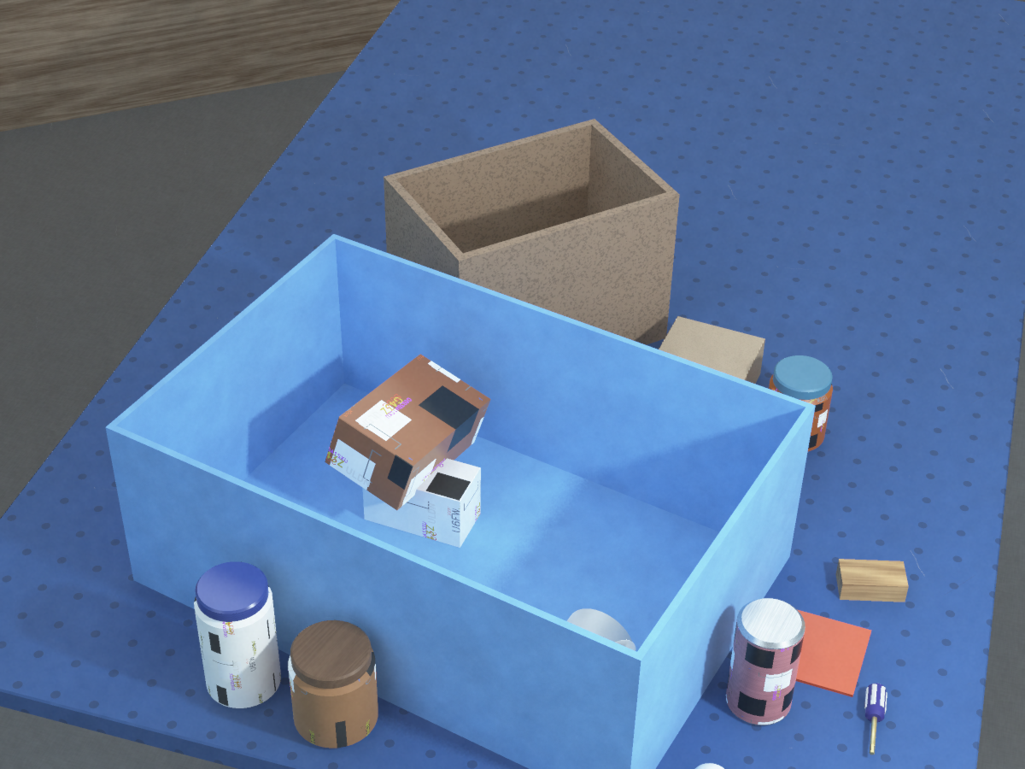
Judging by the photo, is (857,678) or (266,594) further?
(857,678)

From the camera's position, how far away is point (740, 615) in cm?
163.1

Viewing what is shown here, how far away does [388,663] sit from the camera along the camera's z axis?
1.66 m

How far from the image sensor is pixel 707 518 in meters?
1.89

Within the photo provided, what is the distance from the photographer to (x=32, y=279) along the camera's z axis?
358.2 cm

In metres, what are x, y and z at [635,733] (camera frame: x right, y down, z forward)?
(0.111, 0.317, 1.522)

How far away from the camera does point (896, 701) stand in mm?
1708

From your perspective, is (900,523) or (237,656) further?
(900,523)

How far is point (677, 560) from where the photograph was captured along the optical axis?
1853mm

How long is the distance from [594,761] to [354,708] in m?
0.24

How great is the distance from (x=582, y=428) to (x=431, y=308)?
0.22 m

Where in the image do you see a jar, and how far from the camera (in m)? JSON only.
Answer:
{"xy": [237, 634], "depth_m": 1.612}

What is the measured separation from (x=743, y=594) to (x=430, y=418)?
15.37 inches

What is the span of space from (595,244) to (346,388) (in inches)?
14.04

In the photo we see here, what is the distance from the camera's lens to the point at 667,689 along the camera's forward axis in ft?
5.16

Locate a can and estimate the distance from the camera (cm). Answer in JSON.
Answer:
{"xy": [764, 660], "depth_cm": 161.6}

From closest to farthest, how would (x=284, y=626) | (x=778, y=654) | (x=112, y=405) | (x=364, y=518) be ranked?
1. (x=778, y=654)
2. (x=284, y=626)
3. (x=364, y=518)
4. (x=112, y=405)

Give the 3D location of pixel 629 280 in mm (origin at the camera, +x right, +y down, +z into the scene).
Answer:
(145, -128, 2071)

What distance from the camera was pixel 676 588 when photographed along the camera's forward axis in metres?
1.82
